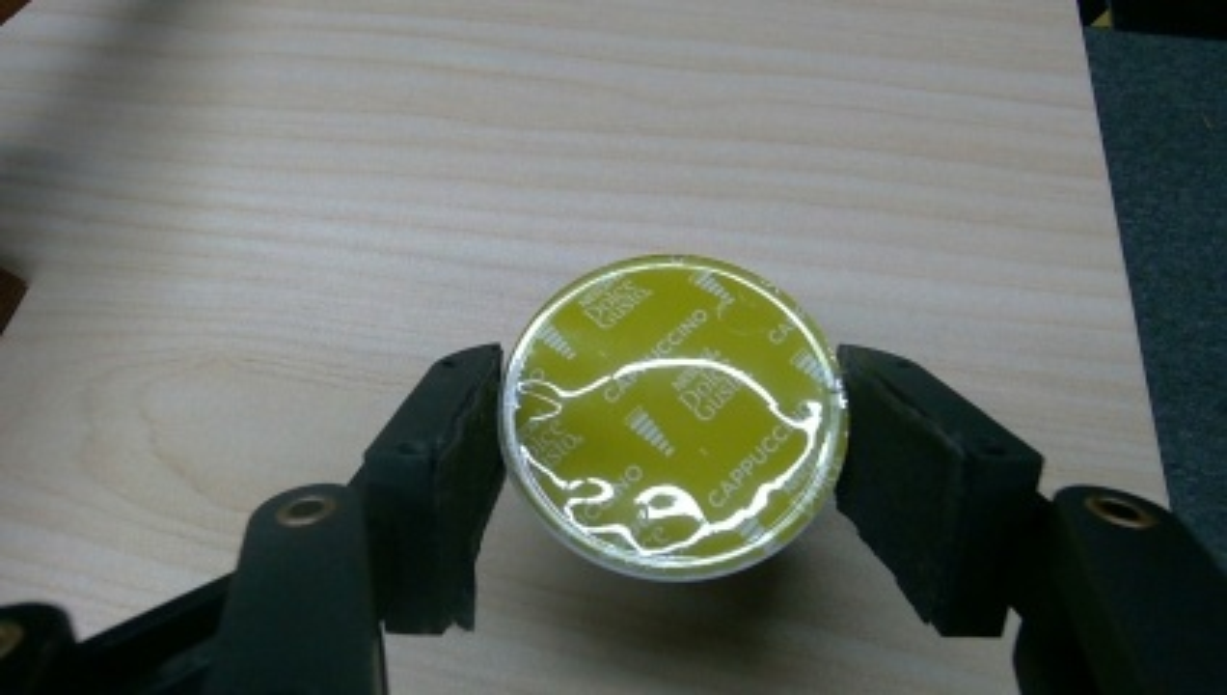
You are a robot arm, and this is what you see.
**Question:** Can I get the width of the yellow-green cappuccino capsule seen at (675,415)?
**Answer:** 45 millimeters.

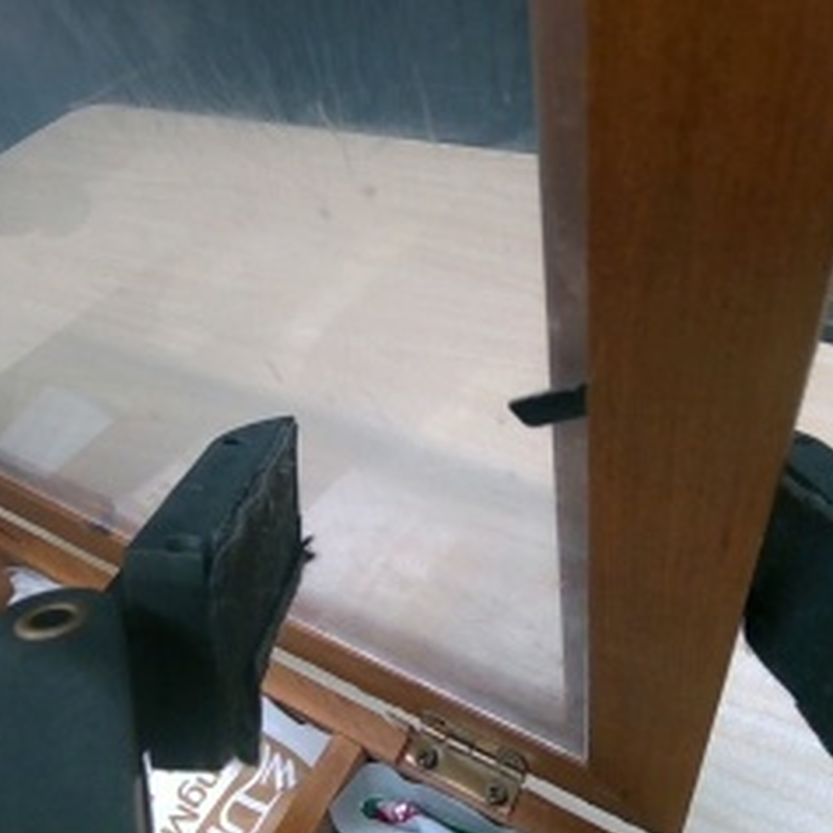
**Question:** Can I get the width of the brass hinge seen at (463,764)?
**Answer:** 11 millimeters.

